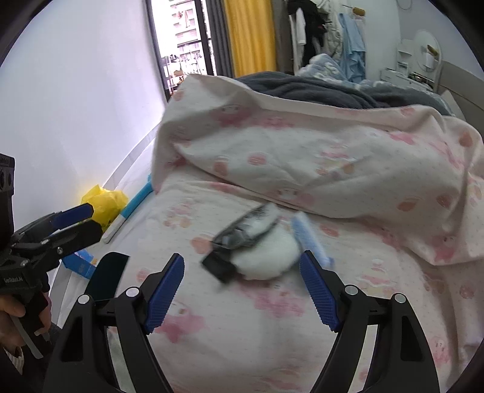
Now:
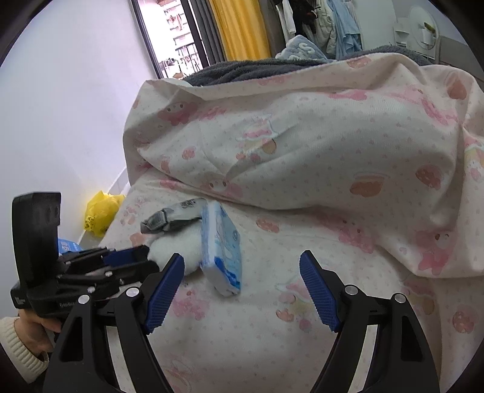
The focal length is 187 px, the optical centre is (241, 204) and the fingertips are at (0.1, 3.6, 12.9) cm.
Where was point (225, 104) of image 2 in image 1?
[290, 117]
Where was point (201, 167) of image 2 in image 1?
[274, 175]
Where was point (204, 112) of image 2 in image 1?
[263, 120]
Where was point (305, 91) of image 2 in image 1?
[368, 125]
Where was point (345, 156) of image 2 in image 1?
[401, 184]
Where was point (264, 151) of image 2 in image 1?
[344, 171]
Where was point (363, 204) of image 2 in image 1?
[400, 216]
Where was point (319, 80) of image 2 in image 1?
[380, 120]
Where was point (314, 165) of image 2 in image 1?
[380, 188]
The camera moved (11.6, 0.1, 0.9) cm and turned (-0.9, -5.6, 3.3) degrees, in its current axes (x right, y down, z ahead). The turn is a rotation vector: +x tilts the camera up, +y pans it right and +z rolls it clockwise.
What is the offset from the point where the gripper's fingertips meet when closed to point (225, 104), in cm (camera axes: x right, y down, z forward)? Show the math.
In image 1: (290, 117)
Lens distortion: too large to triangulate
Depth ≈ 23.8 cm
Right of the camera ≈ -2.2 cm
Down from the camera ≈ -14.3 cm
From the fingertips = (right, down, depth) - fingertips = (-2.2, -14.3, 23.8) - (0.1, 3.6, 12.9) = (-2.3, -17.9, 10.9) cm
Would closing now pinch that exact spot? no
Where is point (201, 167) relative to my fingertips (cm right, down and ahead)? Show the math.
In image 1: (274, 175)
Lens distortion: small
With the camera's turn undone = (274, 175) rotated by (0.9, 5.6, -3.3) degrees = (291, 169)
Disparity in x = 291 - 201 = 90 px
Pixels from centre = 291 - 241 = 50 px
Depth = (focal length * move right - pixels from centre * move ahead) / disparity = (187 * 11.6 - 50 * 0.9) / 90 = (2169.2 - 45) / 90 = 2124.2 / 90 = 23.6 cm
Right of the camera ≈ -5.2 cm
Down from the camera ≈ -4.8 cm
From the fingertips = (right, down, depth) - fingertips = (-5.2, -4.8, 23.6) - (0.1, 3.6, 12.9) = (-5.3, -8.4, 10.7) cm
Would closing now pinch that exact spot? no
